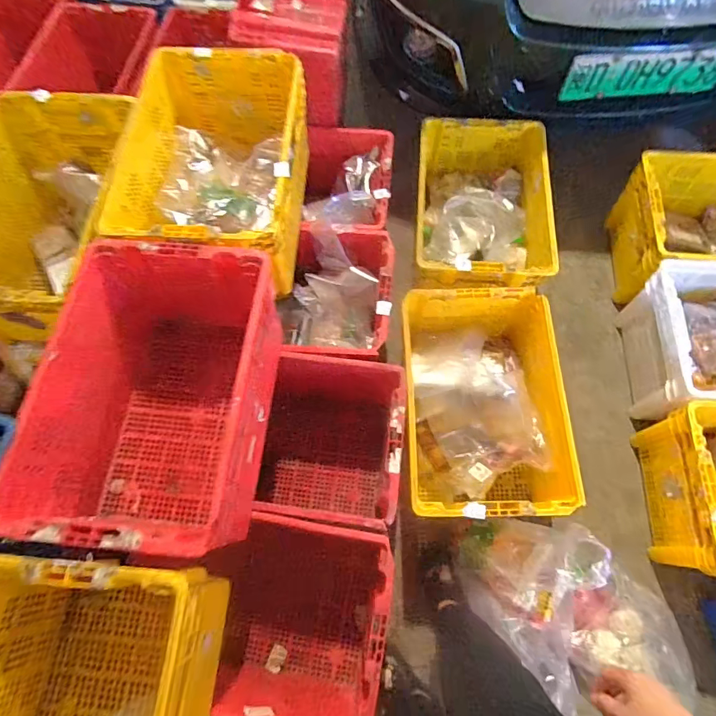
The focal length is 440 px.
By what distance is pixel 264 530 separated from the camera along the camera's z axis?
1.303 meters

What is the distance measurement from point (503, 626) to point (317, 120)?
1.482m

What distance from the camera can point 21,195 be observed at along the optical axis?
1.194 metres

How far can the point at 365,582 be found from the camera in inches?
48.50

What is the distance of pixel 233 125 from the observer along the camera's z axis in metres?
1.264

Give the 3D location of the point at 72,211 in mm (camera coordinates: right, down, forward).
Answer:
(-781, -402, 1204)

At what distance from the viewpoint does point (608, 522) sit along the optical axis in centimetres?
130.8

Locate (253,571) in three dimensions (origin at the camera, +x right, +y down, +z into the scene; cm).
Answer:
(-30.0, 61.0, 125.5)

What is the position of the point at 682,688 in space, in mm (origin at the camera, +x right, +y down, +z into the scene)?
(769, 783, 1040)

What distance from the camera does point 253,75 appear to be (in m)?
1.179

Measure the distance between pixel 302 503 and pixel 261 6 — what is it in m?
1.446

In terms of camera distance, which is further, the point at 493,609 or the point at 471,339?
the point at 471,339

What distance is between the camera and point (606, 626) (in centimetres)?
109.7

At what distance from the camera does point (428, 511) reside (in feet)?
3.290

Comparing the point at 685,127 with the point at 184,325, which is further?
the point at 685,127

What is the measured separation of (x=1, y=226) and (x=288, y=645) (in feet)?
4.340

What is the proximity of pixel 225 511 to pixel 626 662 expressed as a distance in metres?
1.041

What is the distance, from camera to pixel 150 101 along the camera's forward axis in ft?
3.808

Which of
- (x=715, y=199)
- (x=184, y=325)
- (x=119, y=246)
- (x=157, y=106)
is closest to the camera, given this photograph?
(x=119, y=246)

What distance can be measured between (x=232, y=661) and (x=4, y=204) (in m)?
1.308

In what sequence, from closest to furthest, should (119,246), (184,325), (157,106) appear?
(119,246)
(184,325)
(157,106)

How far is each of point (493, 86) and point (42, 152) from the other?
4.375ft

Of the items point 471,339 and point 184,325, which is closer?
point 184,325
